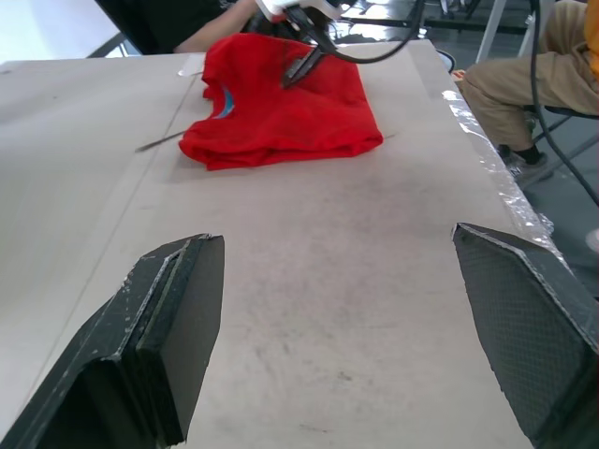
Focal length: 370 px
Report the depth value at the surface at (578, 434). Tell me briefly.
Estimated at 59mm.
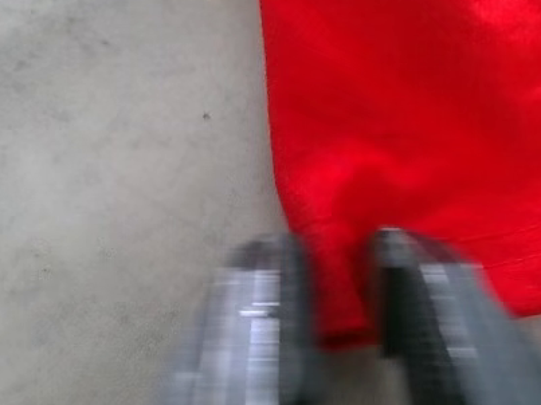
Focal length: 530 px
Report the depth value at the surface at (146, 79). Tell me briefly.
Estimated at 125mm.
